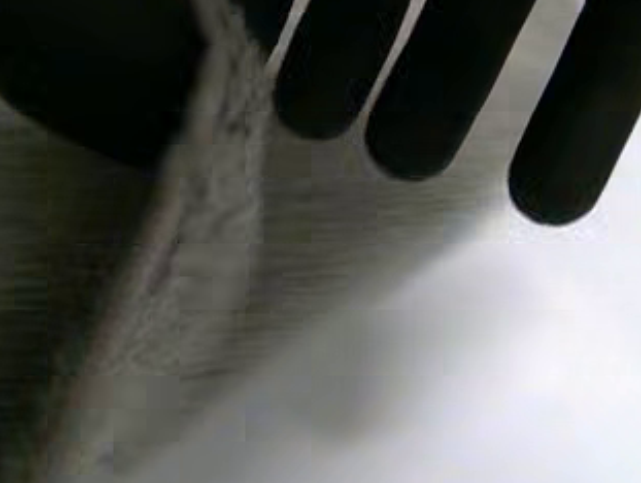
nearer item, point <442, 473> vs point <611, 351>	Point <442, 473>.
lens-to-point <378, 238> distance	221 mm.
distance camera to point <448, 85>	131 mm.
